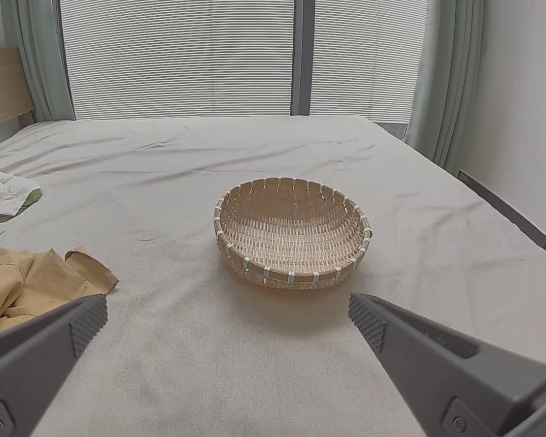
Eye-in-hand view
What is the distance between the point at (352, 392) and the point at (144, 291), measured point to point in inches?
Approx. 13.0 in

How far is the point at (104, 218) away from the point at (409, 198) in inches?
Approx. 30.0 in

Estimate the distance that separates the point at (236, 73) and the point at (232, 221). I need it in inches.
Approx. 43.9 in

